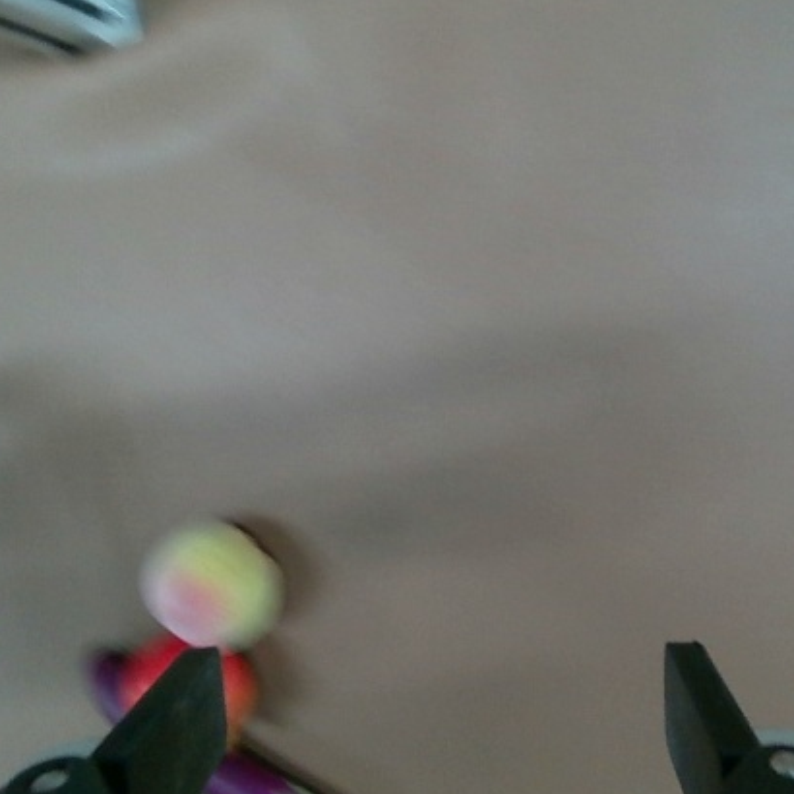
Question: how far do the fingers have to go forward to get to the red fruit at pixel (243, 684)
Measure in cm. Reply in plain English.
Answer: Close to 34.1 cm.

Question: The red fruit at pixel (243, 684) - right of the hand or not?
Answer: no

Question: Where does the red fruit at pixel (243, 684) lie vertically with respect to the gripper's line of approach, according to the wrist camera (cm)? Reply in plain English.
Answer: Offset is 19.0 cm down.

